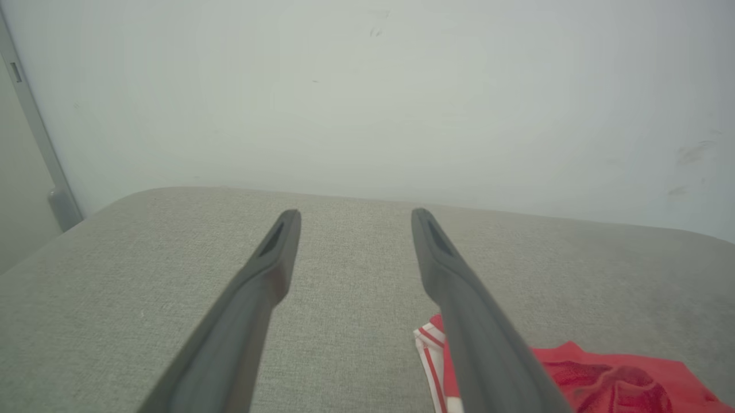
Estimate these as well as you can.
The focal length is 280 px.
Can you tell me whether the spot at 178,217 or the spot at 111,109 is closer to the camera?
=> spot at 178,217
Camera-to-spot at 594,43 range? Give it in mm.
=> 502
Which sits in front relative to the camera, the spot at 535,312 or the spot at 264,92?
=> spot at 535,312
Which one is less deep in the scene, the spot at 262,147 or the spot at 271,276?
=> spot at 271,276
What distance separates the spot at 264,92 from the spot at 178,217? Give it in mm.
=> 300
